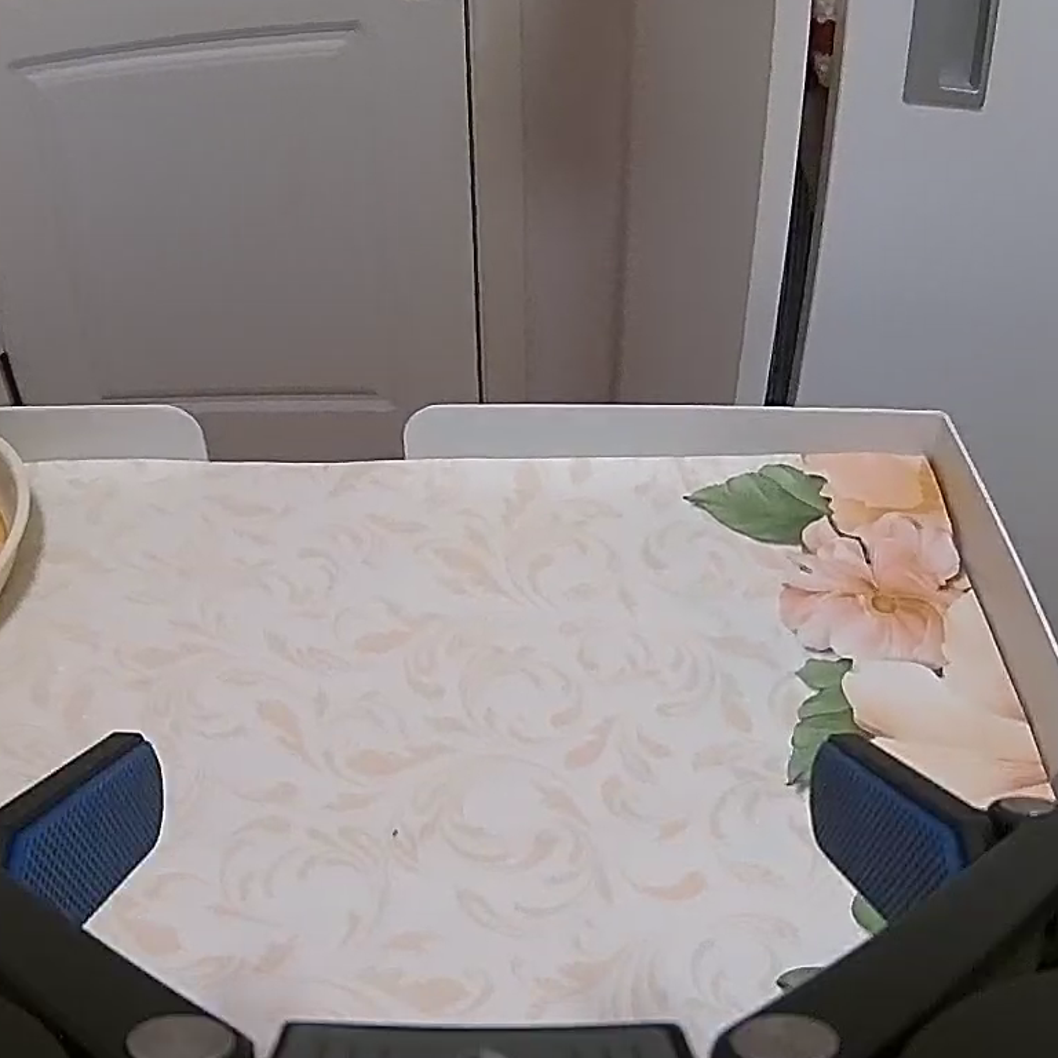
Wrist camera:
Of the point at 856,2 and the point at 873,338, the point at 873,338 is lower.
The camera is 32.2 centimeters above the table.
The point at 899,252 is 8.9 centimeters above the table.
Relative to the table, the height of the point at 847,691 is 0.0 centimeters.
